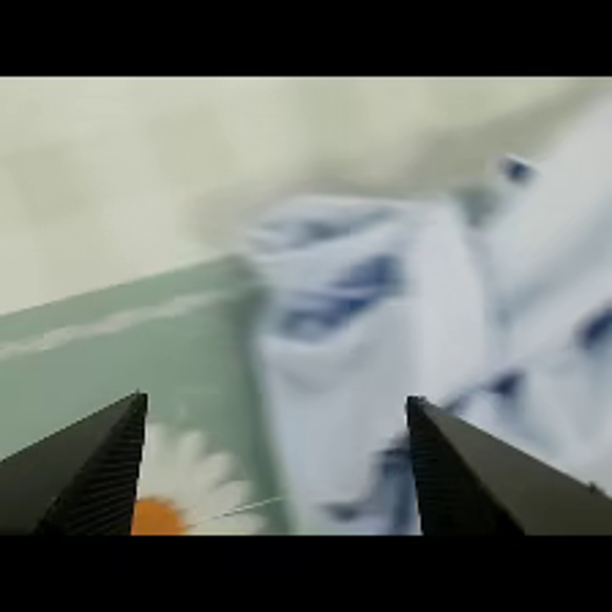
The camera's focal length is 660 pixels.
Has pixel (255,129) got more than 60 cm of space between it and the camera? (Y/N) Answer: N
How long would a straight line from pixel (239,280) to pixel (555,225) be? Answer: 18.5 cm
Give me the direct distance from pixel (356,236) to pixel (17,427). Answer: 20.8 cm
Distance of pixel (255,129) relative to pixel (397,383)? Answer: 16.0 cm
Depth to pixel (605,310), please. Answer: 38.2 cm
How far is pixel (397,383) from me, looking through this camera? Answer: 36.8 cm
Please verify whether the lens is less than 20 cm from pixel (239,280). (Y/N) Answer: N
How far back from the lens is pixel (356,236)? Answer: 36.3 cm
